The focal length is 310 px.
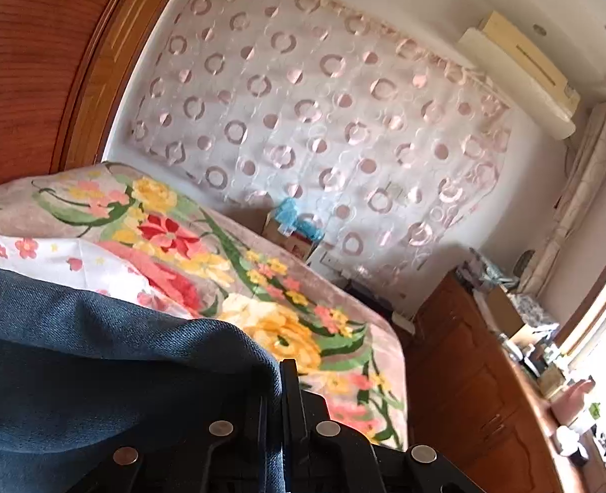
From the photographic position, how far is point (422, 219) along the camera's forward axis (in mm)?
1715

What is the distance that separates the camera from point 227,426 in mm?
70

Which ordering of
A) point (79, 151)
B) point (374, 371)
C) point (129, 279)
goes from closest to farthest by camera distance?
point (129, 279)
point (374, 371)
point (79, 151)

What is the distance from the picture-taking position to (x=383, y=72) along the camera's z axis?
1504 millimetres

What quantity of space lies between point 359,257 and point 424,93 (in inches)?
41.21

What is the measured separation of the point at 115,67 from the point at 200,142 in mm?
709

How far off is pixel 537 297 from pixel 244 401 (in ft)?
6.19

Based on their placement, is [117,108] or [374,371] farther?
[117,108]

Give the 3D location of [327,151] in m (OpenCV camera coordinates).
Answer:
(0.144, -0.528, 1.676)

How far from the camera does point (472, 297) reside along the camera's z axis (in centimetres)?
150.1

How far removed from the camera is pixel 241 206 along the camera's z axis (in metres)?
1.78

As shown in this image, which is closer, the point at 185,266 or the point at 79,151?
the point at 185,266

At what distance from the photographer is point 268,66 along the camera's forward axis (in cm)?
153.2

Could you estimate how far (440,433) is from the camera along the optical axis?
1116mm

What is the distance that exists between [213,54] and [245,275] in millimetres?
1412

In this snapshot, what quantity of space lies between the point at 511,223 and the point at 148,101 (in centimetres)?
236.0

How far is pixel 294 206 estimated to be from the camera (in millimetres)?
1750

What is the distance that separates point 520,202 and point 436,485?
2100 millimetres

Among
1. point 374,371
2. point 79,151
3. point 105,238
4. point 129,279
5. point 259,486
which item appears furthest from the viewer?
point 79,151

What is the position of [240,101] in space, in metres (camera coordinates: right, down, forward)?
(-0.328, -0.828, 1.596)

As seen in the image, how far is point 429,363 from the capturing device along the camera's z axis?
4.931 feet

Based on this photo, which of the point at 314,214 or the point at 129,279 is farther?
the point at 314,214

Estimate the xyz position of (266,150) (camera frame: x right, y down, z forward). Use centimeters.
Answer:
(-19.2, -54.3, 168.0)
